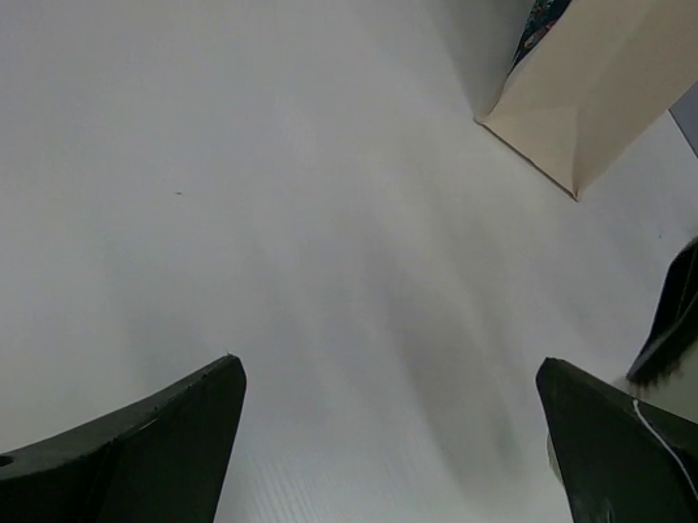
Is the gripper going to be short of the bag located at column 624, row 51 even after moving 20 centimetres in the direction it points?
yes
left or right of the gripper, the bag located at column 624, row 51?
right
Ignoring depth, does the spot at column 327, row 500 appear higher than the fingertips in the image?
no
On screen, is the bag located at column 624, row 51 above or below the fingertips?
above
